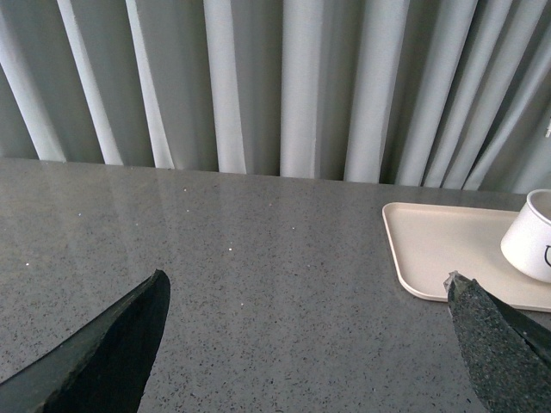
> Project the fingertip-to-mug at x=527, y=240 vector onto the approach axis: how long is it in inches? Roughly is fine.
11 inches
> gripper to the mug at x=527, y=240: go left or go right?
right
